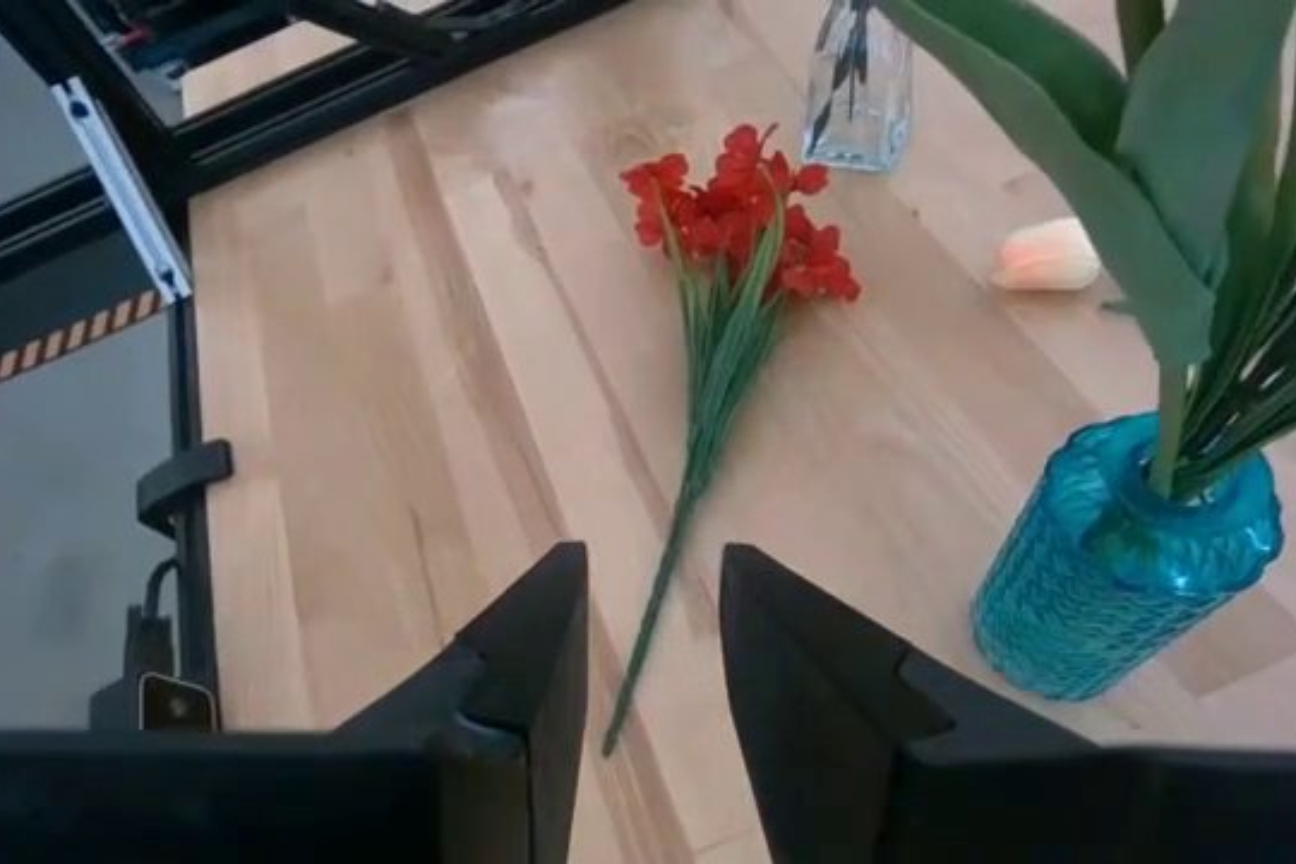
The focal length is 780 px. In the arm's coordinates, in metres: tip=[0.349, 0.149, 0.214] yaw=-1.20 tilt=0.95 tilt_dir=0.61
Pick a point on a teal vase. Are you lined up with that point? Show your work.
Teal vase: pixel (1119, 565)
Spot straight below the gripper: (797, 785)
Error right in the image ≈ 0.094 m
Error up in the image ≈ 0.035 m
Image right, in the arm's axes = (cos(yaw), sin(yaw)) = (cos(-1.20), sin(-1.20)) = (0.362, -0.932)
Image up, in the arm's axes = (-sin(yaw), cos(yaw)) = (0.932, 0.362)
Move = error right * image right + error up * image up = 0.094 * (0.362, -0.932) + 0.035 * (0.932, 0.362) = (0.067, -0.075) m
New position = tip + move = (0.349, 0.149) + (0.067, -0.075) = (0.416, 0.074) m
Length of the move = sqrt(0.067^2 + (-0.075)^2) = 0.101 m
Lined up (within 0.02 m)? 0.101 >= 0.02, so no
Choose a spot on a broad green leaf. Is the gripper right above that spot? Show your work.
Broad green leaf: pixel (1203, 75)
Spot straight below the gripper: (797, 785)
Error right in the image ≈ 0.077 m
Error up in the image ≈ 0.049 m
Image right, in the arm's axes = (cos(yaw), sin(yaw)) = (cos(-1.20), sin(-1.20)) = (0.362, -0.932)
Image up, in the arm's axes = (-sin(yaw), cos(yaw)) = (0.932, 0.362)
Move = error right * image right + error up * image up = 0.077 * (0.362, -0.932) + 0.049 * (0.932, 0.362) = (0.074, -0.054) m
New position = tip + move = (0.349, 0.149) + (0.074, -0.054) = (0.423, 0.095) m
Length of the move = sqrt(0.074^2 + (-0.054)^2) = 0.092 m
Lined up (within 0.02 m)? 0.092 >= 0.02, so no
